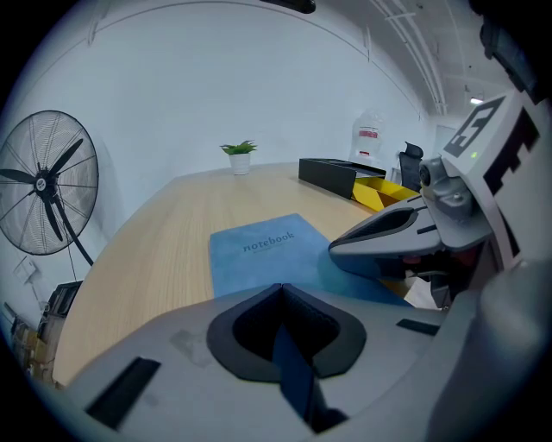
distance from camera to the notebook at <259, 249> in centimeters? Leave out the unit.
15.3

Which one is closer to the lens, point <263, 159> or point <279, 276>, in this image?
point <279, 276>

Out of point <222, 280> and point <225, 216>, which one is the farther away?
point <225, 216>

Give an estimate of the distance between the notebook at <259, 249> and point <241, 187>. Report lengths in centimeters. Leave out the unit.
31.4

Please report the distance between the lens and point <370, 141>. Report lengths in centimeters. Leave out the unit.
101.0

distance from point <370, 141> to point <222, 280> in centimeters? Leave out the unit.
156.8

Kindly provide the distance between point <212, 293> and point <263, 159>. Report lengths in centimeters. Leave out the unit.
96.3

